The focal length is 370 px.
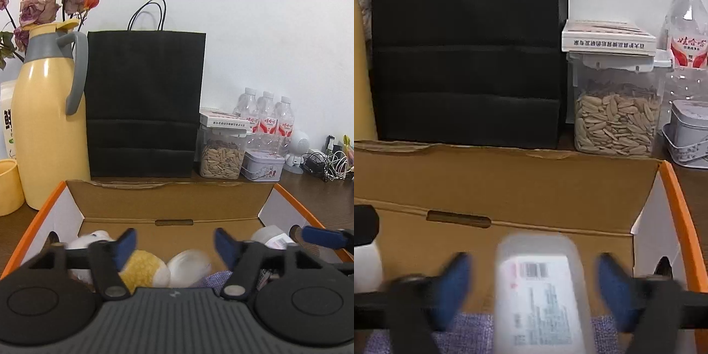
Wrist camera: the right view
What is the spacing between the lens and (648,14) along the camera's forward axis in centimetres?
47.5

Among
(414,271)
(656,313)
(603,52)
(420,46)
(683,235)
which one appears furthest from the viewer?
(420,46)

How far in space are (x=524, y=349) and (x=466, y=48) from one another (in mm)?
382

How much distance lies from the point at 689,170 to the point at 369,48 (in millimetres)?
447

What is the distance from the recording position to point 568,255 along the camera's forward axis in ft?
0.561

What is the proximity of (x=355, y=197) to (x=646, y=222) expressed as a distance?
264 millimetres

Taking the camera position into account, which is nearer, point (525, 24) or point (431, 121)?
point (525, 24)

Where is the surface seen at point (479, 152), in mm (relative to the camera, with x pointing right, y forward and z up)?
(-40, 288, 19)

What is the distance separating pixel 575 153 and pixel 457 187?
10.3 centimetres

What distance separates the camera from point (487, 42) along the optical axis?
42.3 centimetres

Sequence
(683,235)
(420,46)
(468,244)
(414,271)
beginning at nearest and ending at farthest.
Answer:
1. (683,235)
2. (414,271)
3. (468,244)
4. (420,46)

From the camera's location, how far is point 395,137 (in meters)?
0.496

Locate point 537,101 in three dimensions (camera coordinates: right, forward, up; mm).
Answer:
(8, 438, 90)

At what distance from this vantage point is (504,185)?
297 millimetres

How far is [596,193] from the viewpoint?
11.18 inches

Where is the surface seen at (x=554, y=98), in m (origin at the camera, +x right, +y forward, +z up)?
(0.028, 0.434, 0.092)

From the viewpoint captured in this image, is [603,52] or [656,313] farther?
[603,52]

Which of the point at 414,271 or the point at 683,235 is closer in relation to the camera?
the point at 683,235

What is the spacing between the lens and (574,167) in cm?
27.8

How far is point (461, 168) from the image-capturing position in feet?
0.975

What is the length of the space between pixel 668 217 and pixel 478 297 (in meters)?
0.132

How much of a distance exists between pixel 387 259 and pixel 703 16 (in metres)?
0.469

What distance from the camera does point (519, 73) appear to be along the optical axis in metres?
0.429
